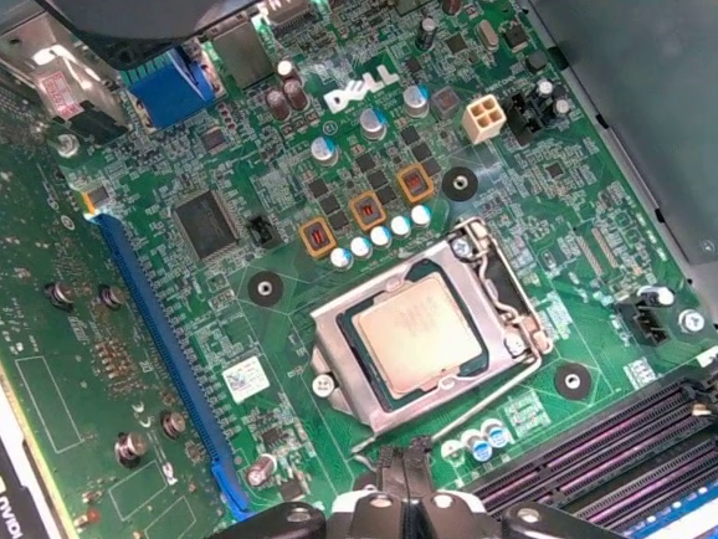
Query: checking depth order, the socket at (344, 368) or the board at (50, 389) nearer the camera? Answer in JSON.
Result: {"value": "board"}
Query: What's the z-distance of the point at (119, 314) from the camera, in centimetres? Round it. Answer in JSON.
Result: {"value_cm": 15}
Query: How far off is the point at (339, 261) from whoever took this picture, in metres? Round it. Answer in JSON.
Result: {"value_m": 0.16}
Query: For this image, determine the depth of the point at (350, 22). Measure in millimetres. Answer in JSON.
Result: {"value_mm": 174}
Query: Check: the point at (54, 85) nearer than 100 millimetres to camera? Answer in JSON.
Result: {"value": false}
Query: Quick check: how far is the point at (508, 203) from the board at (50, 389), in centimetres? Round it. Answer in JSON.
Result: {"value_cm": 14}
